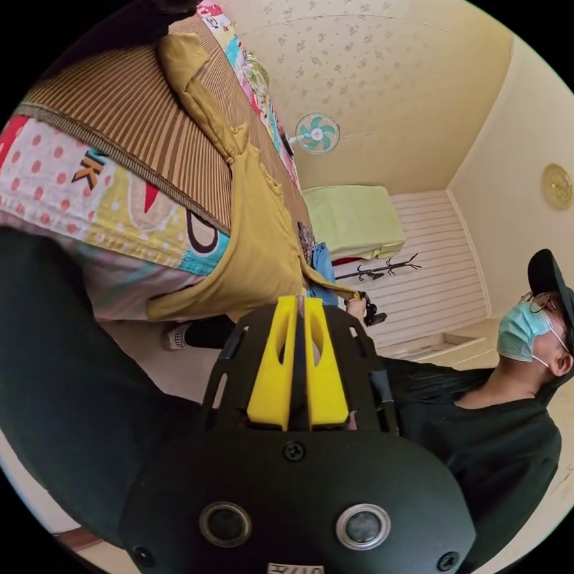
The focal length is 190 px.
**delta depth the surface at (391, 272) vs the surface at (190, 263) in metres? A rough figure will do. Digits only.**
3.1

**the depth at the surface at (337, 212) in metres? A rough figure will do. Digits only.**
3.2

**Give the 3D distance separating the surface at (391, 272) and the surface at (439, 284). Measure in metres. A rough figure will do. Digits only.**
1.1

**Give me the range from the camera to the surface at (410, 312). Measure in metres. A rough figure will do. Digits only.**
3.3

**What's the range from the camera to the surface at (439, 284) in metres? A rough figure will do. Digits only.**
3.2

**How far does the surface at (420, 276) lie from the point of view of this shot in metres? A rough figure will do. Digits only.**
3.3

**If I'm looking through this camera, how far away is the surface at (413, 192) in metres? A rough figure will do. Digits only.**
3.5

